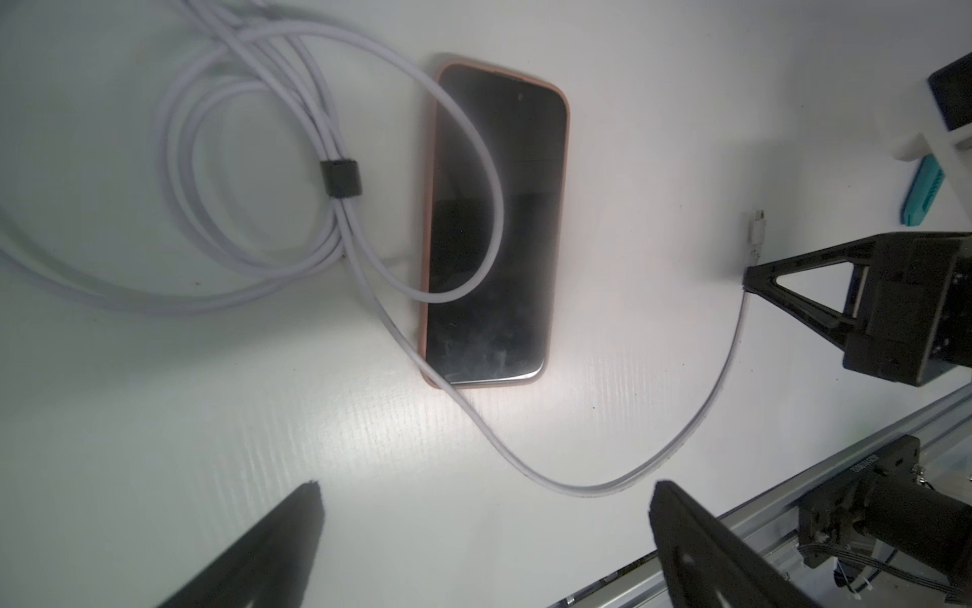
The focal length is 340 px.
At what distance from the camera does the phone at (x=484, y=336) appear?
1) 18 cm
2) 27 cm
1
